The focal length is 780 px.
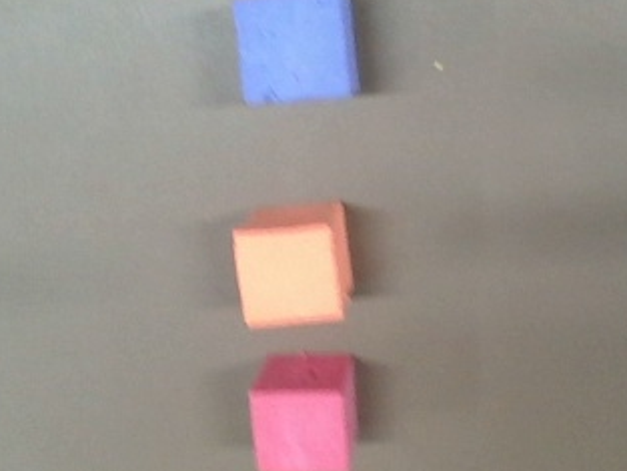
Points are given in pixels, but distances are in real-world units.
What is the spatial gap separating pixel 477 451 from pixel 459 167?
20.9cm

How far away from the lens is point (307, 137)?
1.679 ft

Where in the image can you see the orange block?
[289, 263]

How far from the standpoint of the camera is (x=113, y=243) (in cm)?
55.0

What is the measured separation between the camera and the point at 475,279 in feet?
1.705

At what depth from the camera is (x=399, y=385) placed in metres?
0.547

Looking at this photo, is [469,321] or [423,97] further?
[469,321]

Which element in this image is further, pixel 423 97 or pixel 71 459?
pixel 71 459

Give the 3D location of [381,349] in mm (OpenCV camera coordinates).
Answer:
(49, 80, 542)

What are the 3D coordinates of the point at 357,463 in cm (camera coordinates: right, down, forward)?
(3.3, 16.7, 56.8)

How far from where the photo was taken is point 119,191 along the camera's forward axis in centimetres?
54.0

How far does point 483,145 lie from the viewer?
496 millimetres

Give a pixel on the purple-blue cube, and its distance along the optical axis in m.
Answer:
(297, 47), 0.440 m

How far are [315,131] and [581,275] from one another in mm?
202

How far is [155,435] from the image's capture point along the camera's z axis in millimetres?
585

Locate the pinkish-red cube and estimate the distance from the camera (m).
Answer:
(305,417), 0.498 m

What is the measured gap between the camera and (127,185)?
1.764 ft

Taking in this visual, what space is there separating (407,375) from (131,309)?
200 mm

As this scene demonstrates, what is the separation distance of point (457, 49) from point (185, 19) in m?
0.173
